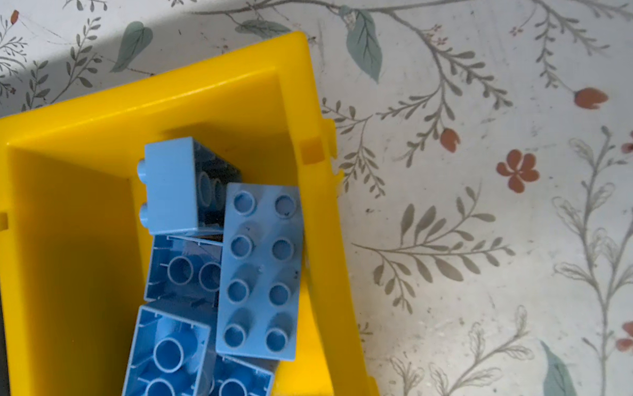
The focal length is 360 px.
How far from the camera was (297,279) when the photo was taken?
0.138 metres

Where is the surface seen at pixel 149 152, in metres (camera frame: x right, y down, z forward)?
(-0.062, -0.015, 0.124)

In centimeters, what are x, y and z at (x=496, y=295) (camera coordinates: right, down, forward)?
(8.0, 4.2, 17.5)

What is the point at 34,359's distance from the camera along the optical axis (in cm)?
10.8

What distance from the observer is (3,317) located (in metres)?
0.110

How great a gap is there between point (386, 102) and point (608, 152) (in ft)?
0.313

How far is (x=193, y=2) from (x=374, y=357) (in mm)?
202

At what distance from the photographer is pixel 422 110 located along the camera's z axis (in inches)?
7.34

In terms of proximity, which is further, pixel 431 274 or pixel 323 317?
pixel 431 274

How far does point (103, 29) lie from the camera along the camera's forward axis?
20.5 cm

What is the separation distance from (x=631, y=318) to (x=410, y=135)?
0.116m

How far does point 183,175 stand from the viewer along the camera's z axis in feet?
0.403

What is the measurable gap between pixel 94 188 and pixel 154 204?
0.058 meters

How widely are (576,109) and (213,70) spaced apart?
16.1 centimetres

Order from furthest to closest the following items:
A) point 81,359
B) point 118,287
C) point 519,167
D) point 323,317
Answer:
point 519,167 → point 118,287 → point 81,359 → point 323,317

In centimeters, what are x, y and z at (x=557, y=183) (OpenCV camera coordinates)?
(10.4, -0.5, 17.9)

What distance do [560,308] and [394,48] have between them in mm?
134

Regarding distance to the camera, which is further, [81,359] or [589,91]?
[589,91]

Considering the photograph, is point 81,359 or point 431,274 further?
point 431,274

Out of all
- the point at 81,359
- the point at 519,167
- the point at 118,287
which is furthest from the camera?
the point at 519,167

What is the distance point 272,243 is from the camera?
0.137 meters

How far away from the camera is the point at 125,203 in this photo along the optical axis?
0.588ft

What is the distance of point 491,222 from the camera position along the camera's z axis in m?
0.179
